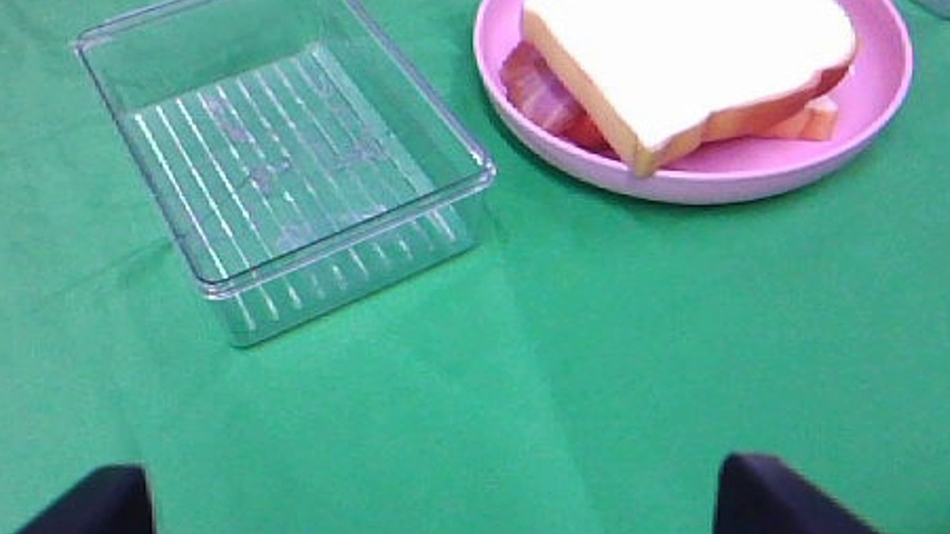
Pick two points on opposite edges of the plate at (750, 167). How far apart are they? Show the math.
Physical size ≈ 20.7 cm
Edge pixels: (476, 56), (910, 56)
Size in the image = 910 − 476 = 434 px
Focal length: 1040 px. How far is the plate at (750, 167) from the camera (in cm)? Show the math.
Depth = focal length × physical size / size in the image = 1040 × 20.7 / 434 = 49.6 cm
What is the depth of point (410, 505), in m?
0.389
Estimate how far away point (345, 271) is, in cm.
43.7
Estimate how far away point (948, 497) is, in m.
0.383
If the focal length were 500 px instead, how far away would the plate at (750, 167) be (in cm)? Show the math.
Depth = focal length × physical size / size in the image = 500 × 20.7 / 434 = 23.8 cm
